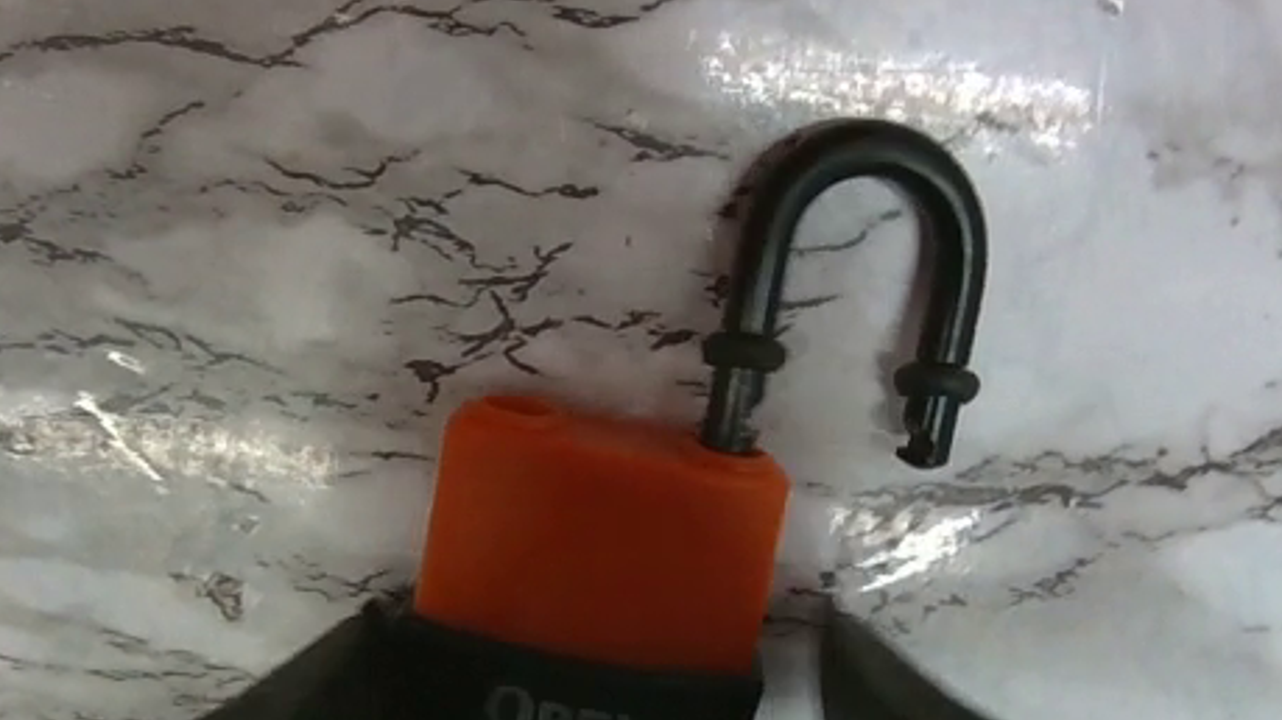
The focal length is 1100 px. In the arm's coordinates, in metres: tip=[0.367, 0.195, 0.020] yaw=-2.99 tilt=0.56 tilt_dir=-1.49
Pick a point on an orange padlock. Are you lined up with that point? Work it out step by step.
Orange padlock: at (573, 637)
Spot straight below the gripper: (602, 613)
Offset right in the image ≈ -0.004 m
Offset up in the image ≈ 0.006 m (as if seen from straight overhead; perspective puts the point's pixel below the landing spot)
Image right, in the arm's axes = (cos(yaw), sin(yaw)) = (cos(-2.99), sin(-2.99)) = (-0.989, -0.151)
Image up, in the arm's axes = (-sin(yaw), cos(yaw)) = (0.151, -0.989)
Move = offset right * image right + offset up * image up = -0.004 * (-0.989, -0.151) + 0.006 * (0.151, -0.989) = (0.005, -0.005) m
Target = tip + move = (0.367, 0.195) + (0.005, -0.005) = (0.372, 0.190) m
Distance to move = sqrt(0.005^2 + (-0.005)^2) = 0.007 m
Lined up (within 0.02 m)? 0.007 < 0.02, so yes
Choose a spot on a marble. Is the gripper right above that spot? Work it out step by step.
Marble: at (208, 140)
Spot straight below the gripper: (602, 613)
Offset right in the image ≈ -0.046 m
Offset up in the image ≈ 0.063 m
Image right, in the arm's axes = (cos(yaw), sin(yaw)) = (cos(-2.99), sin(-2.99)) = (-0.989, -0.151)
Image up, in the arm's axes = (-sin(yaw), cos(yaw)) = (0.151, -0.989)
Move = offset right * image right + offset up * image up = -0.046 * (-0.989, -0.151) + 0.063 * (0.151, -0.989) = (0.055, -0.055) m
Target = tip + move = (0.367, 0.195) + (0.055, -0.055) = (0.422, 0.140) m
Distance to move = sqrt(0.055^2 + (-0.055)^2) = 0.078 m
Lined up (within 0.02 m)? 0.078 >= 0.02, so no
